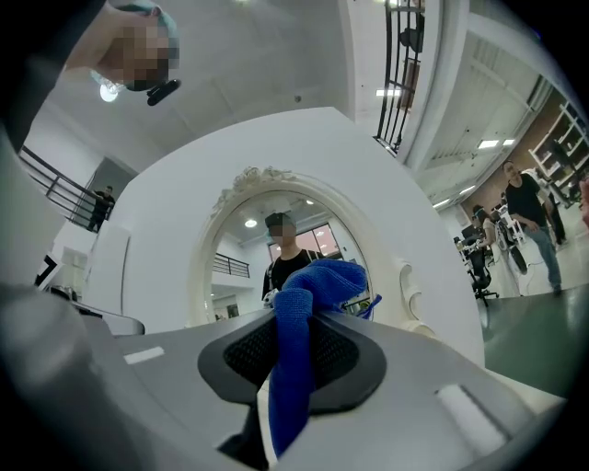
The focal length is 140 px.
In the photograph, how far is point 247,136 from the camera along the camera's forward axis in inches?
25.47

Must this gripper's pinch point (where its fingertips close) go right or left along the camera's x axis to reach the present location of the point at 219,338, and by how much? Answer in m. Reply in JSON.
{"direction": "left", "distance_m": 0.028}

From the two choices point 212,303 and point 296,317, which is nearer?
point 296,317

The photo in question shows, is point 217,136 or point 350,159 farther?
point 217,136

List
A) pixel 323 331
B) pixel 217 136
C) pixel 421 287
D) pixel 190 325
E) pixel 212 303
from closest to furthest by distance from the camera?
pixel 323 331, pixel 421 287, pixel 190 325, pixel 212 303, pixel 217 136

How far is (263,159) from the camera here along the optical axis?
1.689ft

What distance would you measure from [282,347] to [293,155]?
569mm

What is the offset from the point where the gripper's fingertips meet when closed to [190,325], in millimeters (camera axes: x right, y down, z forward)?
(-290, 194, 201)

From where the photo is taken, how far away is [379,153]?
1.363ft

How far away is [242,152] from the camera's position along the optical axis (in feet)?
1.912

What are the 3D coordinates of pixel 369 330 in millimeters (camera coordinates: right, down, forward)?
(40, 49, 62)

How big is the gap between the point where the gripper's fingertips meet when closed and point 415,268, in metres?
0.324

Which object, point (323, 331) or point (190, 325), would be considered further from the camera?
point (190, 325)

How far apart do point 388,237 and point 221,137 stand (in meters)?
1.088

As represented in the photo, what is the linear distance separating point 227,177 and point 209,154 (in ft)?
1.252

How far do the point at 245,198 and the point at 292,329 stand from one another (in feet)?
1.439

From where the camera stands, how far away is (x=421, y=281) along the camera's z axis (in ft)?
0.792

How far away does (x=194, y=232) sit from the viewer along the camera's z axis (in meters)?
0.446

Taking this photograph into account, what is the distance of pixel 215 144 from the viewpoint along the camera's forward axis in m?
0.722

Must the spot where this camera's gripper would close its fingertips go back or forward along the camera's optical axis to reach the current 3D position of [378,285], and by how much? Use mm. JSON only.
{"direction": "forward", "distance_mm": 141}

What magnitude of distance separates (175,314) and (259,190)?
0.518 meters

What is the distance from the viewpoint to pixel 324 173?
0.418 metres

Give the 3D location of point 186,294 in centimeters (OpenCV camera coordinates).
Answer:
(-34.6, 17.8, 36.4)

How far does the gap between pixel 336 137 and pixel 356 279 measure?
609mm

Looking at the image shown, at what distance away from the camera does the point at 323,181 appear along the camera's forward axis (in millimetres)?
356

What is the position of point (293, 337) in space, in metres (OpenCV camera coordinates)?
(-0.001, 0.064, 0.080)

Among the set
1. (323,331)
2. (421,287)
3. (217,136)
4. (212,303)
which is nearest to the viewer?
(323,331)
